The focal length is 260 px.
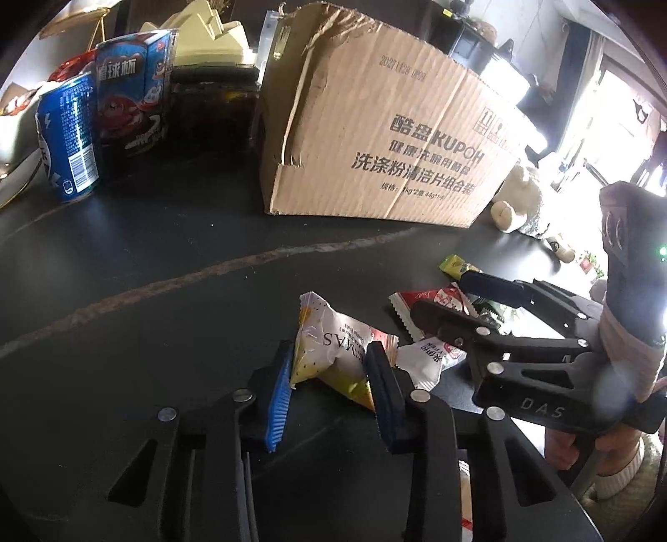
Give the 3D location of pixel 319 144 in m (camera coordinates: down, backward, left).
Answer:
(-0.085, -0.139, 0.007)

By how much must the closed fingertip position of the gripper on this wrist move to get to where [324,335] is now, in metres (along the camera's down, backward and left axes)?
(-0.011, 0.016, 0.002)

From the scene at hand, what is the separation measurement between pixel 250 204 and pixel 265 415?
0.529 ft

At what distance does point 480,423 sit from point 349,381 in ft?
0.202

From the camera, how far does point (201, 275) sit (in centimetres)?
13.9

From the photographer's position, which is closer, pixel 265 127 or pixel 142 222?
pixel 142 222

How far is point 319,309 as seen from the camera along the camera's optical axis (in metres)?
0.123

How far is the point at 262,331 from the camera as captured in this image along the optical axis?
132 mm

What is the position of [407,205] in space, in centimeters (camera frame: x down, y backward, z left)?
(-6.7, -20.7, -6.6)

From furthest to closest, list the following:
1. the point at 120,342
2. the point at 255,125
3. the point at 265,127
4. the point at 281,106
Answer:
1. the point at 255,125
2. the point at 265,127
3. the point at 281,106
4. the point at 120,342

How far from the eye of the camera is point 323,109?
11.9cm

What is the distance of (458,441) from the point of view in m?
0.063

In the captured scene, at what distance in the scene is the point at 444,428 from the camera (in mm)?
60

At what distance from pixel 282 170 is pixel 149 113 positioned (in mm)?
180

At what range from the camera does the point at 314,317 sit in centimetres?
12.1

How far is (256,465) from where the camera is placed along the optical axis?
0.091 meters

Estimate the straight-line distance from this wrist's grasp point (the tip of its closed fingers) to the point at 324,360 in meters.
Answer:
0.021

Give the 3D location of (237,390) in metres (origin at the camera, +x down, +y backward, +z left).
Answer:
(0.037, -0.078, 0.032)

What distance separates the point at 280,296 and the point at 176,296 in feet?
0.202

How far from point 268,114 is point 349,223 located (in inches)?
4.33

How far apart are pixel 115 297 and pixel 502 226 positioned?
435mm

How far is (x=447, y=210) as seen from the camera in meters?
0.226

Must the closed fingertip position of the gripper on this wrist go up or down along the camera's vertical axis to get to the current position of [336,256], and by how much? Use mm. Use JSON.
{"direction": "up", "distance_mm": 54}

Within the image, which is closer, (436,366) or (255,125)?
(436,366)

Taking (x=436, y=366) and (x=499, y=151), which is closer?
(x=436, y=366)

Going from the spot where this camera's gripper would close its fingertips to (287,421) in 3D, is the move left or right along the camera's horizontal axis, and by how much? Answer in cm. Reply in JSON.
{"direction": "left", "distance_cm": 2.0}

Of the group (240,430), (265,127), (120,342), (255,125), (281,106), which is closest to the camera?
(240,430)
